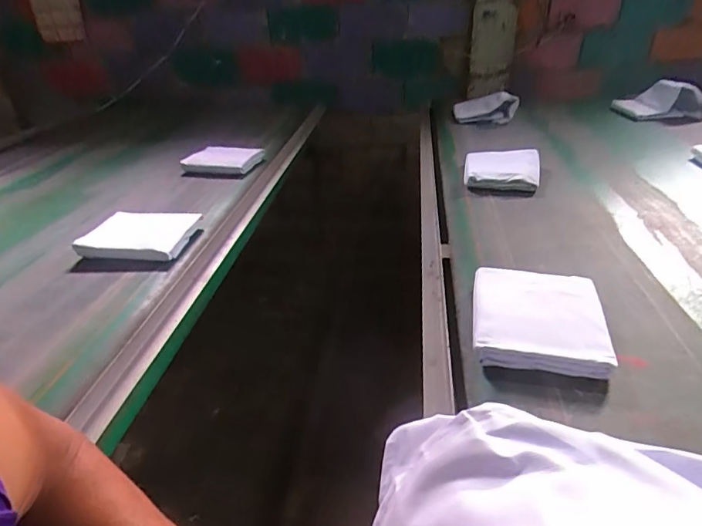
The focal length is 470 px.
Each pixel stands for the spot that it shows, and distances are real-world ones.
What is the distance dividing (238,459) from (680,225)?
1.73 metres

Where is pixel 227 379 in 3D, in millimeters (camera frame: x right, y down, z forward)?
(-552, 517, 2102)

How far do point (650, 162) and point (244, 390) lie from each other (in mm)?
1741

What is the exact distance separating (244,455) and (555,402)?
157.4 cm

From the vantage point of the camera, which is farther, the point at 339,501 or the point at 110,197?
the point at 339,501

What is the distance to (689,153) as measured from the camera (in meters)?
1.44

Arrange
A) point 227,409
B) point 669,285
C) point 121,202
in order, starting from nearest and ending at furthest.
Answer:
point 669,285
point 121,202
point 227,409

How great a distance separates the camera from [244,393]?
203.5 cm

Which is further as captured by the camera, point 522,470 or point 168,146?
point 168,146

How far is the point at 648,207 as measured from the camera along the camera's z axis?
1148mm

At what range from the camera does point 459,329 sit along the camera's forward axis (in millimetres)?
788

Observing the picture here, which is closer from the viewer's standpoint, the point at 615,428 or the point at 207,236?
the point at 615,428

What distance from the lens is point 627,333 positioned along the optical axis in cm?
76.7

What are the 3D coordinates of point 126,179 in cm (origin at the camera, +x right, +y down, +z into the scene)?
(-73.8, -27.5, 154.8)

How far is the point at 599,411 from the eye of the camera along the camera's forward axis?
63.1 centimetres

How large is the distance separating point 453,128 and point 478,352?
1.52 m

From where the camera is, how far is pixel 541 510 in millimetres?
421

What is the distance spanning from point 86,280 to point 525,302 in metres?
0.89

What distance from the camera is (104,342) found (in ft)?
2.73

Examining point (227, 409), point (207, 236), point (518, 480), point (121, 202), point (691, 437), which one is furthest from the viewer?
point (227, 409)

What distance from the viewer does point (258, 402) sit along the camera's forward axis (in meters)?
1.98

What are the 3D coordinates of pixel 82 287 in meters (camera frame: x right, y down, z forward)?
(-0.562, 0.051, 0.989)

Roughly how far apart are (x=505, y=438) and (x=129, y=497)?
36.8 cm
